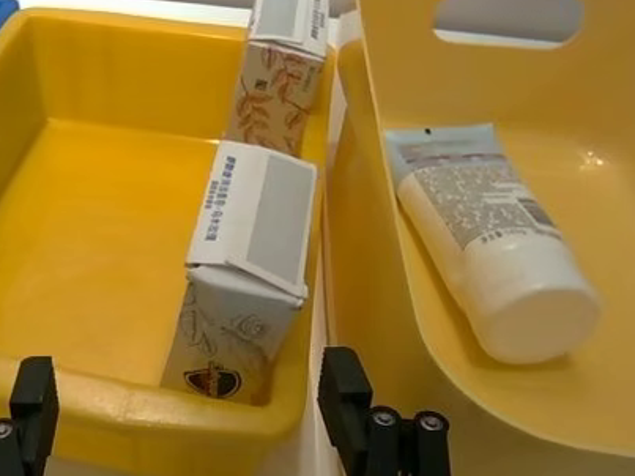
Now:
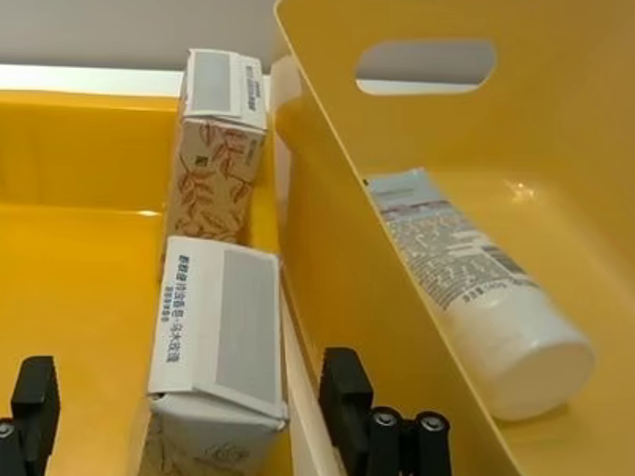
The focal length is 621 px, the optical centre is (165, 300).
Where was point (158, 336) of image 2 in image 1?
[200, 220]
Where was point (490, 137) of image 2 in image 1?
[560, 92]
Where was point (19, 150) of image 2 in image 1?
[92, 69]
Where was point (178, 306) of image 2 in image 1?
[221, 197]
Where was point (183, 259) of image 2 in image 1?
[230, 159]
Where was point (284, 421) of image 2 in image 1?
[303, 299]
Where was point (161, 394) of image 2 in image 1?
[197, 265]
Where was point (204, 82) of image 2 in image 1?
[271, 9]
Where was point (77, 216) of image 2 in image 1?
[141, 138]
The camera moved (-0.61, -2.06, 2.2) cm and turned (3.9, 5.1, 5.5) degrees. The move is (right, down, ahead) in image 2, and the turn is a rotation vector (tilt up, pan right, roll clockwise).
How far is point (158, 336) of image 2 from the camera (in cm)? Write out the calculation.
In image 1: (200, 220)
Lens distortion: small
Corrected for the turn = (200, 220) rotated by (-3.9, -5.1, -5.5) degrees = (139, 262)
Disparity in y = 262 - 336 = -74 px
Pixels from centre = 262 - 300 = -38 px
Depth = (focal length × move down - pixels from centre × move ahead) / disparity = (621 × (-2.06) - (-38) × 2.2) / (-74) = (-1279.26 - (-83.6)) / (-74) = -1195.66 / (-74) = 16.2 cm
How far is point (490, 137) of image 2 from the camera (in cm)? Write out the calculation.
In image 1: (560, 92)
Lens distortion: too large to triangulate
Depth ≈ 36.3 cm
